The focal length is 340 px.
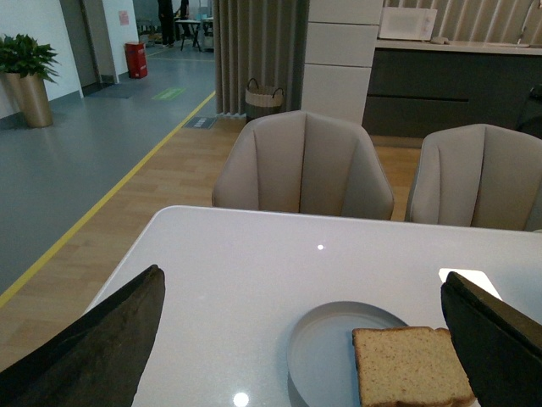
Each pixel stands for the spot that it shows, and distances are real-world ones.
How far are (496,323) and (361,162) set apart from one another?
2.689 feet

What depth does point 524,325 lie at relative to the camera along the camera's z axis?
7.5cm

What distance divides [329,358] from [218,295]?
215mm

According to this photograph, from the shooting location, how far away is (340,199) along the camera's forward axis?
0.921 metres

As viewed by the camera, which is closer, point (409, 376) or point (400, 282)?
point (409, 376)

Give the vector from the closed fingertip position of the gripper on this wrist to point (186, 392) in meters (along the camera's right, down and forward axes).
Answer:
(-0.117, 0.216, 0.332)

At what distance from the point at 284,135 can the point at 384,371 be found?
24.16 inches

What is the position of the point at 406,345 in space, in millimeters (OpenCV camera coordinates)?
(182, 184, 449)

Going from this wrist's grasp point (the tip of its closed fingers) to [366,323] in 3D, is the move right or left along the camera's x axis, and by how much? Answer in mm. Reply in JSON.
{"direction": "right", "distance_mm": 140}

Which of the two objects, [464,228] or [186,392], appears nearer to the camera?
[186,392]

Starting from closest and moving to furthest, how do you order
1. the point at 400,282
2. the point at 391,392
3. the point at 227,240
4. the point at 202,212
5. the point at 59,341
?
the point at 59,341, the point at 391,392, the point at 400,282, the point at 227,240, the point at 202,212

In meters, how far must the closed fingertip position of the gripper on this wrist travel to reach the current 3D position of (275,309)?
0.474

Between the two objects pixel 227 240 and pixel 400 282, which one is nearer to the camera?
pixel 400 282

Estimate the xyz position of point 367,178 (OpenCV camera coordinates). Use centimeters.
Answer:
(24.9, -7.5, 86.0)

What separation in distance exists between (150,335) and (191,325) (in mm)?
470

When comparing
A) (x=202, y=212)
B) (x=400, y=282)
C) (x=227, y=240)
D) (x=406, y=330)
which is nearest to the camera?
(x=406, y=330)

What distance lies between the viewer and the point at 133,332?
8.1 cm

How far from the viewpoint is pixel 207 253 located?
2.273 ft

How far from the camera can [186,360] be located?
0.472 metres

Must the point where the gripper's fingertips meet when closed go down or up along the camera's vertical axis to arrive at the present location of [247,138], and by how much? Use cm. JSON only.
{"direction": "up", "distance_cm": 20.1}

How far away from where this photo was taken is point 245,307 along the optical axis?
1.835ft

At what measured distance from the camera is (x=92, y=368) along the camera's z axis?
0.066m

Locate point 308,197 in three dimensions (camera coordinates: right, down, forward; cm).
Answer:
(10.6, -3.0, 93.3)

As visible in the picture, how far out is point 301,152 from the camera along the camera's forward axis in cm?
89.8

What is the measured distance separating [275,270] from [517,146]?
28.29 inches

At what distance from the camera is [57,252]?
5.802 ft
